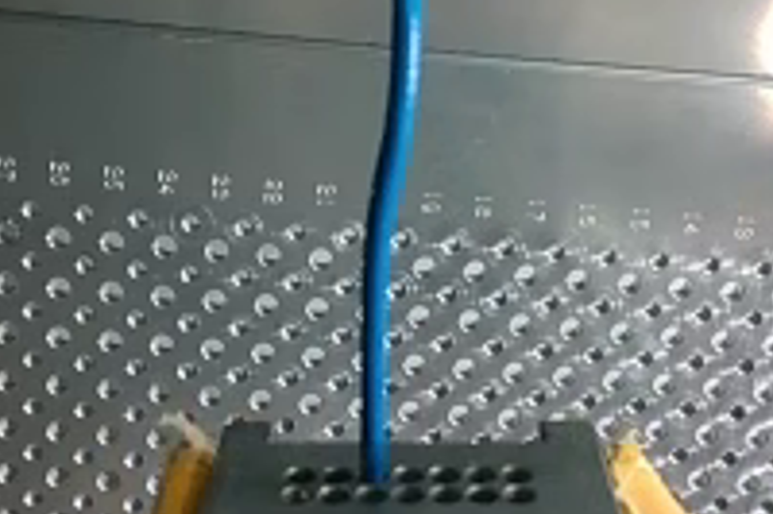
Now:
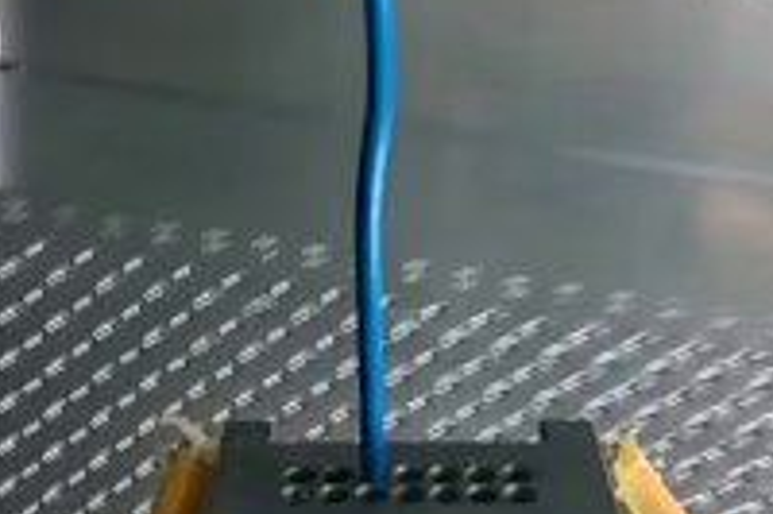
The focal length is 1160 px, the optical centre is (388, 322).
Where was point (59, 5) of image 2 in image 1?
out of view
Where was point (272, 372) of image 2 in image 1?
[33, 305]
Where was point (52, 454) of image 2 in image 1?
out of view
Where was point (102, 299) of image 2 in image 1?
out of view
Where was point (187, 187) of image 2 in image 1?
out of view
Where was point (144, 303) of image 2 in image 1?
out of view
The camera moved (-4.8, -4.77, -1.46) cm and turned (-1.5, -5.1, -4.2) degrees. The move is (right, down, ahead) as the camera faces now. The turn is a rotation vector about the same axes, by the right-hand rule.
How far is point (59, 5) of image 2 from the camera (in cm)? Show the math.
Same point in image 1: out of view, so can't triangulate
Estimated depth ≈ 43.3 cm
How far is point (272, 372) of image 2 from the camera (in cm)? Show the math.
Same point in image 1: (33, 305)
Lens distortion: small
Corrected for the turn = (33, 305) rotated by (1.5, 5.1, 4.2) degrees = (146, 254)
Disparity in x = 146 − 272 = -126 px
Pixels from centre = 146 − 388 = -242 px
Depth = (focal length × move right − pixels from centre × move ahead) / disparity = (1160 × (-4.8) − (-242) × (-1.46)) / (-126) = (-5568 − 353.32) / (-126) = -5921.32 / (-126) = 47.0 cm
